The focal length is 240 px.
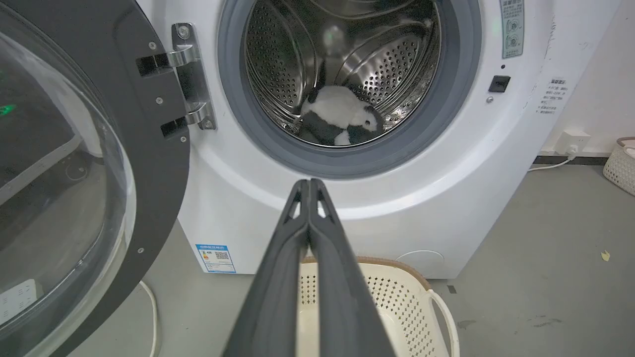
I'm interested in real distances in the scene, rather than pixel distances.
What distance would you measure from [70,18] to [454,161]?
492 millimetres

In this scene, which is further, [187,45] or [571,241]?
[571,241]

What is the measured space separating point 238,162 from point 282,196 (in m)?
0.100

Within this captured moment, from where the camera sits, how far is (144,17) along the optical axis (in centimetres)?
23.8

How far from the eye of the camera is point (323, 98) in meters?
0.604

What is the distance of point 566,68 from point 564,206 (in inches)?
31.28

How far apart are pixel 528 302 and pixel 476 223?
0.314 m

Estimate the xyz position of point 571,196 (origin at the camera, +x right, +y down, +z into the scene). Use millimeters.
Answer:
(940, 87, 835)

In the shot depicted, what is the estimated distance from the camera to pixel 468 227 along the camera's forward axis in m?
0.461

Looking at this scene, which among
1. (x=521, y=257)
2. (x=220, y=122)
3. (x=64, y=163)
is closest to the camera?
(x=64, y=163)

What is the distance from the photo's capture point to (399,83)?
655 millimetres

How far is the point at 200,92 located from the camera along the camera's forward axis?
0.337m

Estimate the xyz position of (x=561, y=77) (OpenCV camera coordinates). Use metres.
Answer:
(0.317, -0.122, 0.292)

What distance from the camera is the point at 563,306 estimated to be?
21.21 inches

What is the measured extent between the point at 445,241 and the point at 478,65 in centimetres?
33.6

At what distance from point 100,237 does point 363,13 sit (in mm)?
661

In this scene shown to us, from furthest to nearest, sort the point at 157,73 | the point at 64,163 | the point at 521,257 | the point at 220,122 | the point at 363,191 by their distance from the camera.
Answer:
the point at 521,257, the point at 363,191, the point at 220,122, the point at 157,73, the point at 64,163

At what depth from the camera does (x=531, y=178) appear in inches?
35.88

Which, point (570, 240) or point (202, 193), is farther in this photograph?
point (570, 240)

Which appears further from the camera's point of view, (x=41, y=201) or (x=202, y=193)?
(x=202, y=193)

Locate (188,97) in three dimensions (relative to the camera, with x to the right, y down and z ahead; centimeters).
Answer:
(-17.7, -10.5, 33.7)

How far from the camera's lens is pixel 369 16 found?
1.898 ft

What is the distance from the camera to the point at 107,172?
24.7cm
